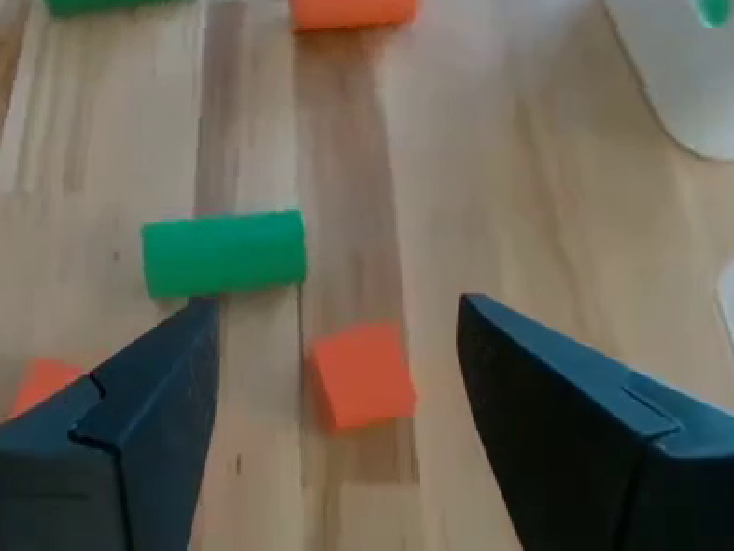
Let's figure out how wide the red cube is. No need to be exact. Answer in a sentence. I'd put it at 0.03 metres.
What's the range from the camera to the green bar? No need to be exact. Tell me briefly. Estimated at 0.23 metres.
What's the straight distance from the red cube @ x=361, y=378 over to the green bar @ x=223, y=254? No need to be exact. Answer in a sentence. They're about 0.07 metres apart.
